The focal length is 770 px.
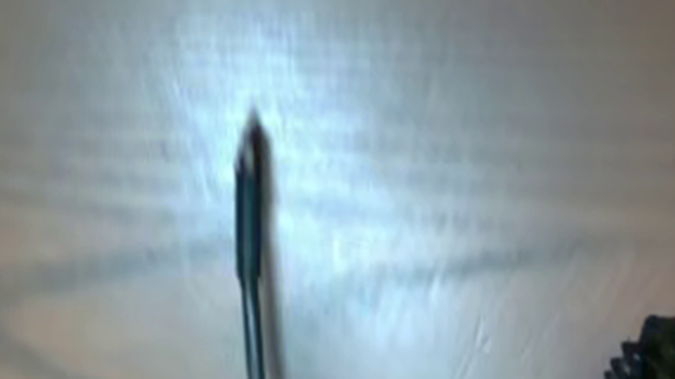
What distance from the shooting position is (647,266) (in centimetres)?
20.4

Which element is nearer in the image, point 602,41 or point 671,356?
point 671,356

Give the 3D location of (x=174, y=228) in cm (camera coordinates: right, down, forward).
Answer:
(-4.4, 1.1, 20.4)

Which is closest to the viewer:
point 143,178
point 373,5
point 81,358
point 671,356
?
point 671,356

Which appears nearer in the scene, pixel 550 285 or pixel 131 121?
pixel 131 121

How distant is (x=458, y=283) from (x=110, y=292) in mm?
96

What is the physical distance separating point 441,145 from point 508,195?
21mm

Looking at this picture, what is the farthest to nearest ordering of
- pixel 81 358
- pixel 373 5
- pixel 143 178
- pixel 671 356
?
1. pixel 81 358
2. pixel 143 178
3. pixel 373 5
4. pixel 671 356

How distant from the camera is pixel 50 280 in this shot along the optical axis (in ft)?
0.708

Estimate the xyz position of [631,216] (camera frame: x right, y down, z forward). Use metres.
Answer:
(0.068, 0.006, 0.196)

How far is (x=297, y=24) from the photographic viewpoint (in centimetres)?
17.2

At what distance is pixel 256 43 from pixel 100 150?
0.169 ft

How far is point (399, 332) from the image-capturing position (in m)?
0.219

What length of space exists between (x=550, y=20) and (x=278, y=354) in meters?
0.118

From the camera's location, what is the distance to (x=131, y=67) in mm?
179

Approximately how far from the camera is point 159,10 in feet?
0.562

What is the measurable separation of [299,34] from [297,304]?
0.079 metres

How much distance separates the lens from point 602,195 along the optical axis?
0.194 m

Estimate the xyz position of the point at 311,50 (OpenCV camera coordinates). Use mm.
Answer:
(-6, -32, 175)

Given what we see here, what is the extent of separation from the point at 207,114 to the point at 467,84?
6.1 cm

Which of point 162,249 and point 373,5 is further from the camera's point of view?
point 162,249

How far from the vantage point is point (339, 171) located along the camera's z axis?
0.632ft

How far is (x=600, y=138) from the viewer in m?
0.185
